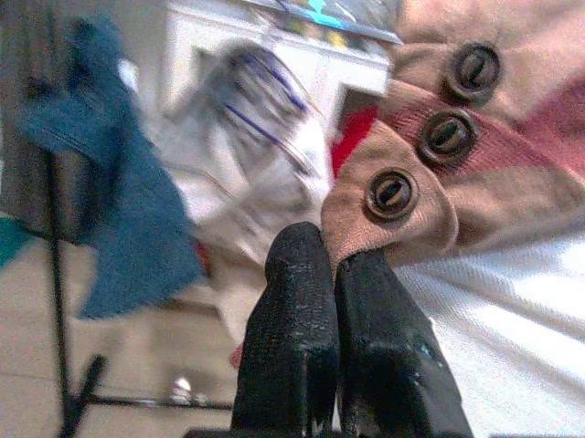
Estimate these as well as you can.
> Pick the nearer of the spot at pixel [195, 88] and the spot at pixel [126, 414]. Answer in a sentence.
Checking the spot at pixel [195, 88] against the spot at pixel [126, 414], the one with less depth is the spot at pixel [195, 88].
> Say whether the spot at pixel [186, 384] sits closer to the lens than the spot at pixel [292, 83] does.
no
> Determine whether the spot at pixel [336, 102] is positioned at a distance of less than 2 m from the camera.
yes
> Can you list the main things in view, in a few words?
Black gripper fingers, buttoned fabric, blue cloth, white cloth or bag, dark stand
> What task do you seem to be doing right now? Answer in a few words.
Gripping and handling a garment
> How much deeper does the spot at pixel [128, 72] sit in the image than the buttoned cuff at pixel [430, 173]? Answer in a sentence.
The front-to-back separation from the buttoned cuff at pixel [430, 173] back to the spot at pixel [128, 72] is 0.331 m.
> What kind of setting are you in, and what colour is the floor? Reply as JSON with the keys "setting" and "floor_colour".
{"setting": "indoor room", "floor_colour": "beige"}
